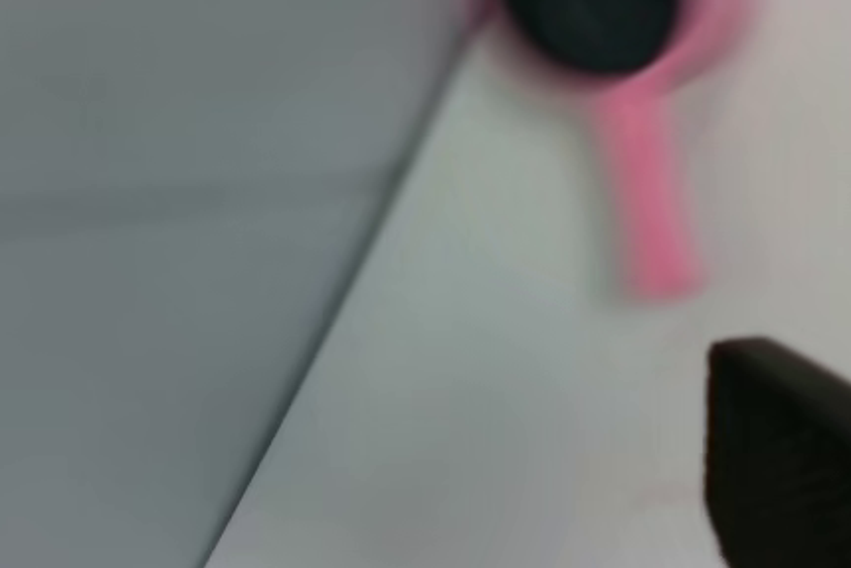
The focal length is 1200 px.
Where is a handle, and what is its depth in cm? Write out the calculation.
Pixel: (663, 268)
Edge pixels: (627, 89), (667, 297)
Apparent size = √((667 − 627)² + (297 − 89)²) = 212 px
True size ≈ 8.0 cm
Depth = focal length × true size / apparent size = 1200 × 8.0 / 212 = 45.3 cm
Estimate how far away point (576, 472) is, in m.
0.485
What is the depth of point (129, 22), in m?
0.402
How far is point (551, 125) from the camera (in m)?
0.484
